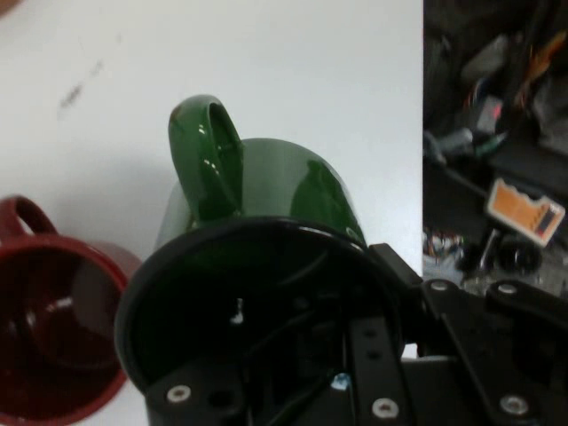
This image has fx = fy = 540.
Question: What's the camera's distance to the red mug @ (53, 311)? In inches, please.
Answer: 12.7 inches.

Question: What's the depth to the spot at (377, 347)? In inches, please.
Answer: 4.5 inches.

Question: Measured from the camera, is the spot at (273, 62) farther than the spot at (400, 281)?
Answer: Yes.

Question: The spot at (184, 243) and the spot at (115, 188): which of them is farther from the lens?
Answer: The spot at (115, 188).

Question: What's the camera's distance to the spot at (112, 221)? In inches, please.
Answer: 13.4 inches.

Question: How far are the red mug @ (53, 311) and the spot at (273, 62) from each other? In inches, please.
Answer: 8.1 inches.

Question: Find the distance between the spot at (363, 19) and the camera. In inches, please.
Answer: 14.4 inches.

Question: In the actual world, the spot at (400, 281) is how far from the spot at (184, 243)? In inches, please.
Answer: 2.5 inches.

